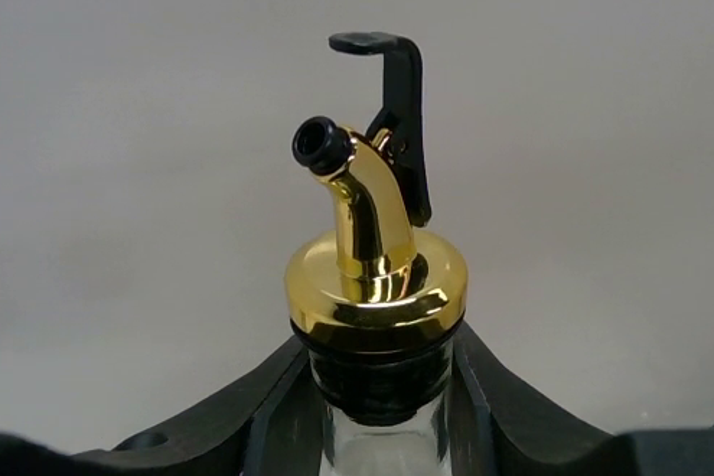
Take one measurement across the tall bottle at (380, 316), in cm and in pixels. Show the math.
Physical size ≈ 3.2 cm
Edges: (292, 316), (462, 316)
Apparent size = 462 - 292 = 170 px
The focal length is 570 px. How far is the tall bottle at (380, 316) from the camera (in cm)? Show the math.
Distance from the camera = focal length × physical size / apparent size = 570 × 3.2 / 170 = 10.7 cm
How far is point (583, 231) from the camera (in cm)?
33.3
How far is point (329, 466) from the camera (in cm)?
13.0
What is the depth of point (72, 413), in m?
0.351
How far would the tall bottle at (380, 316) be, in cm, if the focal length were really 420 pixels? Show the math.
Distance from the camera = focal length × physical size / apparent size = 420 × 3.2 / 170 = 7.9 cm
